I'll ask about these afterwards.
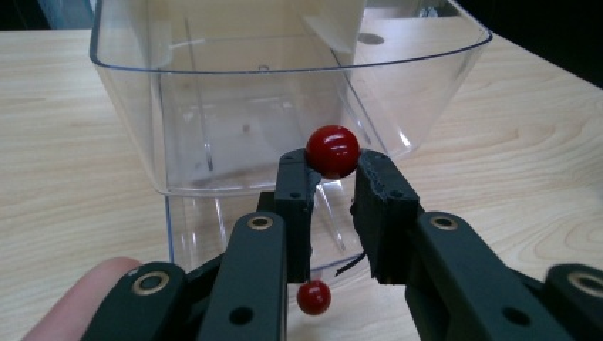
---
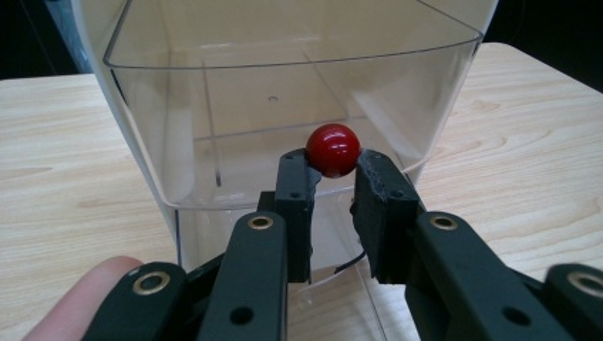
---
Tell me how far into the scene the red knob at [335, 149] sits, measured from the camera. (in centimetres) Approximately 10.3 centimeters.
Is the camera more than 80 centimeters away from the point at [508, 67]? No.
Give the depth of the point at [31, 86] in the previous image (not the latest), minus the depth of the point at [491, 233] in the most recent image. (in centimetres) 8.3 centimeters.
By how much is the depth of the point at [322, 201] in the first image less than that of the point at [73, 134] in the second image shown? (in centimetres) 7.6 centimeters.
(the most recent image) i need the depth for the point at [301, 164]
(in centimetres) Approximately 10.0 centimeters.
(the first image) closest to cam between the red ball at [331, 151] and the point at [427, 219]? The point at [427, 219].
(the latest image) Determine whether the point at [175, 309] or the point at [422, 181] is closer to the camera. The point at [175, 309].
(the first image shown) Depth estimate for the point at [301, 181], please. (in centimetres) Approximately 8.8 centimeters.
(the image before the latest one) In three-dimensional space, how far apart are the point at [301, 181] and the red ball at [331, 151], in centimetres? Approximately 2.0 centimeters.
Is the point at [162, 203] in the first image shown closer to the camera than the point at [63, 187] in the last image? Yes.
